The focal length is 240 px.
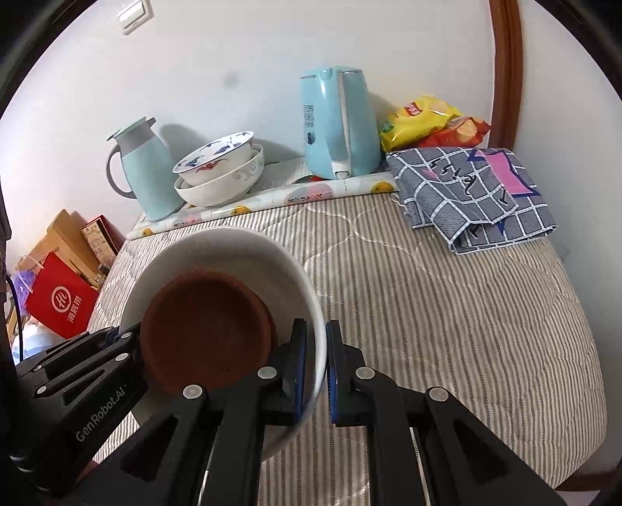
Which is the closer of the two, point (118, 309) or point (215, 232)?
point (215, 232)

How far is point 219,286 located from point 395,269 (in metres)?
0.227

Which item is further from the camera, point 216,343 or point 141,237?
point 141,237

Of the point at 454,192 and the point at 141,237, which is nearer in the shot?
the point at 454,192

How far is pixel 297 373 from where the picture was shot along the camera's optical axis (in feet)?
0.256

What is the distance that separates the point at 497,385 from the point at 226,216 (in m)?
0.476

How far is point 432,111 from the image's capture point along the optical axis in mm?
346

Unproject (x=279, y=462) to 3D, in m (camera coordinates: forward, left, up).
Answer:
(0.171, 0.035, -0.191)

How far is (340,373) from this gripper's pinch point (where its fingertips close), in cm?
5.2

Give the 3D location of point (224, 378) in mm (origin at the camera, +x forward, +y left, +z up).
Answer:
(106, 47, -58)

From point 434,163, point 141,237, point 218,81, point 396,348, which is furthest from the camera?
point 141,237

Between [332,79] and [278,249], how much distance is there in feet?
0.934

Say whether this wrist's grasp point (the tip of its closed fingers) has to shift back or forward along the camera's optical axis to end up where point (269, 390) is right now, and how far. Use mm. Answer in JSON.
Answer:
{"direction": "back", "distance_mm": 58}

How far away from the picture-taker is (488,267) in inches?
10.22

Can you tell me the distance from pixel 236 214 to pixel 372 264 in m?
0.256

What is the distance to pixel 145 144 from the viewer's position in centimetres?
35.9

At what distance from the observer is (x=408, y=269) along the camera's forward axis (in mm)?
283

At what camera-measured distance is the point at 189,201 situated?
398 millimetres

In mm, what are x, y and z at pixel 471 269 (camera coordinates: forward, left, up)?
(263, -202, -5)

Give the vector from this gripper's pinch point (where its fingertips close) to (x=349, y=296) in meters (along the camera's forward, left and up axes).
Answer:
(0.147, -0.037, 0.000)

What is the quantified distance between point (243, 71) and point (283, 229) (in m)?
0.360

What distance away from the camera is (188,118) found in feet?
1.384

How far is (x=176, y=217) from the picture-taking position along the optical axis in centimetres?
42.3

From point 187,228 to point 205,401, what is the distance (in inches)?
17.46

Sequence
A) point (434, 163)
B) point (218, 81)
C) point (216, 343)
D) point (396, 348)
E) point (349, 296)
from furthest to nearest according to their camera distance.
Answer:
point (218, 81), point (434, 163), point (349, 296), point (396, 348), point (216, 343)

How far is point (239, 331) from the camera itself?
4.51 inches

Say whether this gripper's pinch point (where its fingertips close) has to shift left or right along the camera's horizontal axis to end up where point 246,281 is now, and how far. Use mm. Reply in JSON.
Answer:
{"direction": "left", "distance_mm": 41}
